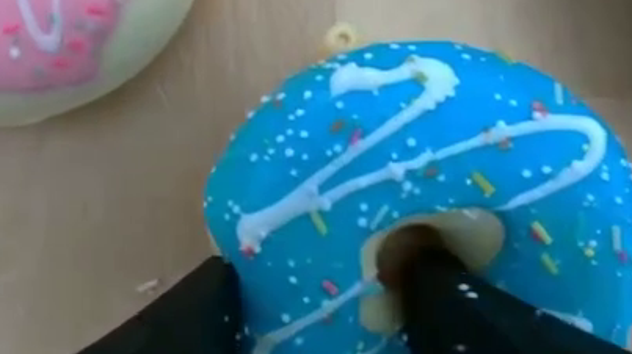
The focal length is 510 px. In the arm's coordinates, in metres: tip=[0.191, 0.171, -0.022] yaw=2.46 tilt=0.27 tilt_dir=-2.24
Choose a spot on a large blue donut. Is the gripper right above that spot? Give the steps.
Large blue donut: at (427, 226)
Where the gripper would land: (321, 266)
Gap right in the image ≈ 0.017 m
Gap up in the image ≈ 0.012 m
Image right, in the arm's axes = (cos(yaw), sin(yaw)) = (cos(2.46), sin(2.46)) = (-0.777, 0.630)
Image up, in the arm's axes = (-sin(yaw), cos(yaw)) = (-0.630, -0.777)
Move = gap right * image right + gap up * image up = 0.017 * (-0.777, 0.630) + 0.012 * (-0.630, -0.777) = (-0.021, 0.001) m
Target = tip + move = (0.191, 0.171) + (-0.021, 0.001) = (0.170, 0.172) m
Length of the move = sqrt((-0.021)^2 + 0.001^2) = 0.021 m
Lined up (within 0.02 m)? 0.021 >= 0.02, so no
